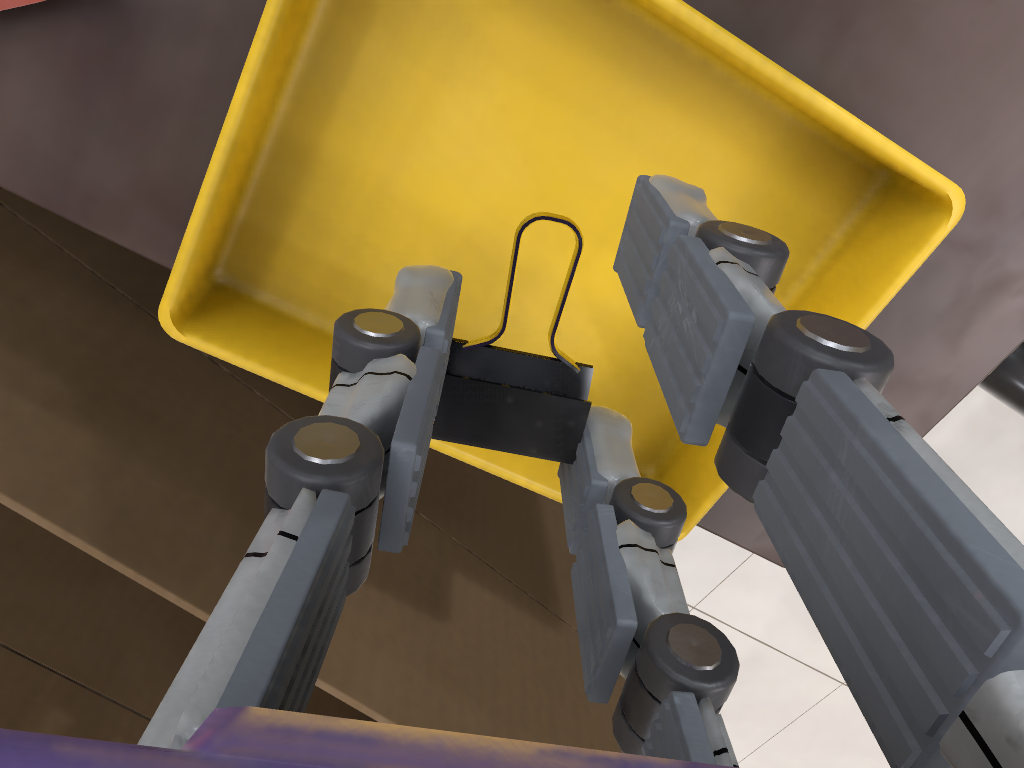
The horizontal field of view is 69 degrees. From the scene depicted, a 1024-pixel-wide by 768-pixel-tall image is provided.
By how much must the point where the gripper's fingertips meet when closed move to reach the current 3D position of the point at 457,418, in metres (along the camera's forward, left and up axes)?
(0.013, 0.014, -0.010)

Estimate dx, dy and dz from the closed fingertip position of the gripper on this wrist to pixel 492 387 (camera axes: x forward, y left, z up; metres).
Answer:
(0.011, 0.007, -0.003)

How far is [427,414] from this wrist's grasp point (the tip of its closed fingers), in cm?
3.9

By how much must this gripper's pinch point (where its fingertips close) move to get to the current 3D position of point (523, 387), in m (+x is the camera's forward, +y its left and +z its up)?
(0.016, 0.000, -0.003)

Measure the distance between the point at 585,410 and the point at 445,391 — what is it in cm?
3.0

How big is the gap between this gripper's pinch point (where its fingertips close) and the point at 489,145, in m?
0.10

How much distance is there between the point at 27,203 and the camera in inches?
13.01

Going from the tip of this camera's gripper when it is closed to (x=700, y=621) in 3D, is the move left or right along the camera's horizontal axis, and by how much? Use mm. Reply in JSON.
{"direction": "right", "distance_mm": 27}

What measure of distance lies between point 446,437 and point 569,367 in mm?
31

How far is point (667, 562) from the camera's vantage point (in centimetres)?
13.9

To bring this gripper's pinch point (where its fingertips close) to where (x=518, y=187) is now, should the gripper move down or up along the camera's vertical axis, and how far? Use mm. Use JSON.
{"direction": "up", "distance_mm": 57}

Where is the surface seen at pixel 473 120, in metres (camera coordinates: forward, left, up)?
(0.218, 0.011, 0.077)

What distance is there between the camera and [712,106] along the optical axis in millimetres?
218

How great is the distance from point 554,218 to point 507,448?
50 mm

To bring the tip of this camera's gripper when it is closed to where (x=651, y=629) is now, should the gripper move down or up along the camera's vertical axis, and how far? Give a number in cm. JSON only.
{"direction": "down", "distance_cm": 4.1}

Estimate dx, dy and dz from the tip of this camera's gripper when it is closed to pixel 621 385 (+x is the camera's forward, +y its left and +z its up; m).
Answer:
(0.118, -0.036, -0.003)

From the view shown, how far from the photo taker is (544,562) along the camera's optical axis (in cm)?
48.7

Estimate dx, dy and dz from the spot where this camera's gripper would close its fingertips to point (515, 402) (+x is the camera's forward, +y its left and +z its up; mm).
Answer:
(12, 2, -7)

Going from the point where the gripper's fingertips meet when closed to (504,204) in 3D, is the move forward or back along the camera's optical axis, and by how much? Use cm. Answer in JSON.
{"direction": "forward", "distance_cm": 8.4}

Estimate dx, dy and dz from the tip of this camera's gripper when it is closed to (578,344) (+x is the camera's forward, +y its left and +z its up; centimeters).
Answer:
(10.9, -2.0, 1.1)
